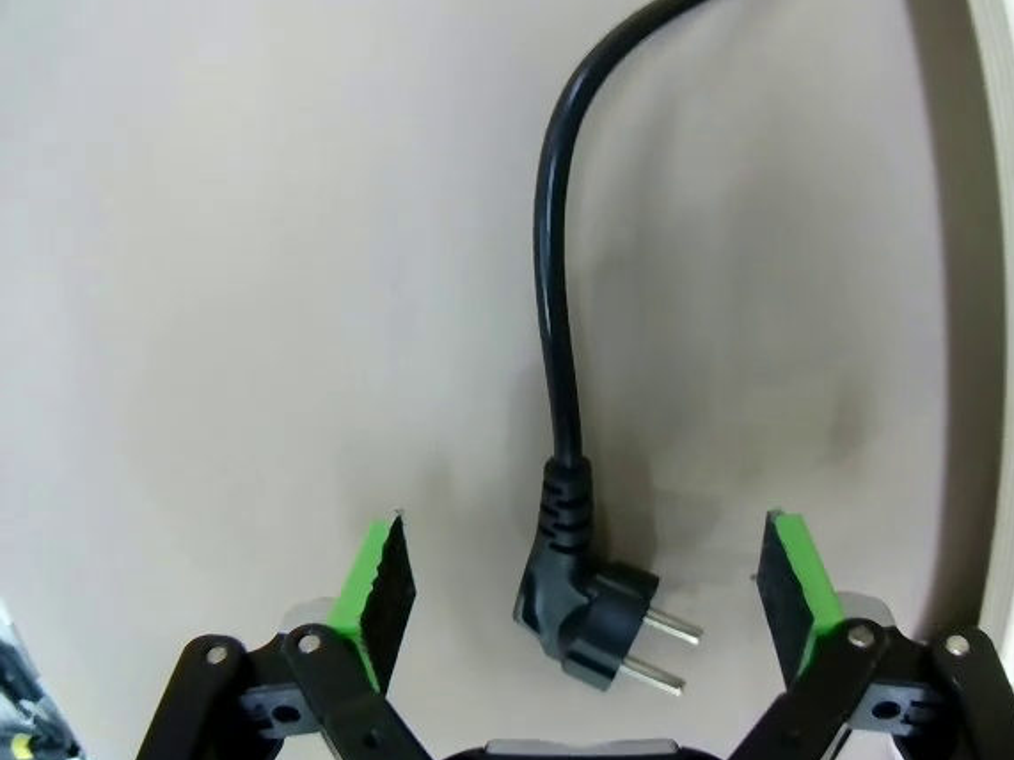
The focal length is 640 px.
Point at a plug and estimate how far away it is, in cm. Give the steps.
Pixel: (586, 606)
Opposite edges: (533, 631), (631, 566)
Size in the image = √((631 − 533)² + (631 − 566)²) = 118 px
True size ≈ 3.2 cm
Depth = focal length × true size ÷ size in the image = 640 × 3.2 ÷ 118 = 17.4 cm
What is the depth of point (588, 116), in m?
0.156
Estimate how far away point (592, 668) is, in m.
0.159
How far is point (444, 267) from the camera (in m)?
0.166
